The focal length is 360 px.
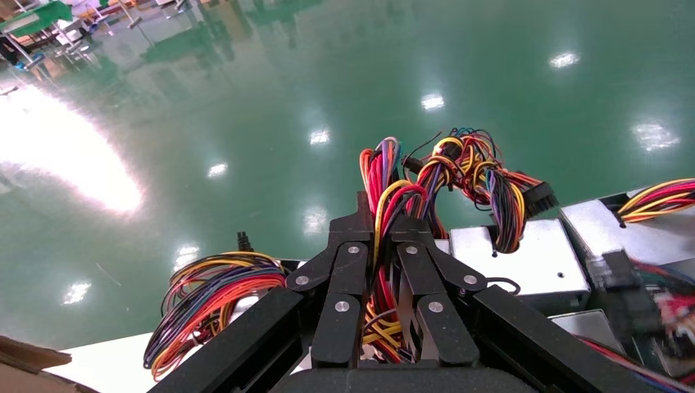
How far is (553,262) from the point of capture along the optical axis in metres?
0.259

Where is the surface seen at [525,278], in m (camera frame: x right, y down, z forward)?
(0.125, 0.056, 0.254)

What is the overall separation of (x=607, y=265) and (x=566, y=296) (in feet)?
0.111

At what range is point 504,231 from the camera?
27.4 cm

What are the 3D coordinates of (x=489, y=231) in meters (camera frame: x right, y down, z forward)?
(0.113, 0.025, 0.290)

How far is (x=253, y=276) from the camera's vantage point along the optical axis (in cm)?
28.9

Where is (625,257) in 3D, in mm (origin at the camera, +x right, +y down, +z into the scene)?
(185, 38, 238)

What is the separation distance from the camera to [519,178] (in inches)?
11.79

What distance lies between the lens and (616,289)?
0.231 m

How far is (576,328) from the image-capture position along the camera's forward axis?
23.8 centimetres

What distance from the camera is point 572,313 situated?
250 millimetres

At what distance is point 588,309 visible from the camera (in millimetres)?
251

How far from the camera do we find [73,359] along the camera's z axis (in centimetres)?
32.9
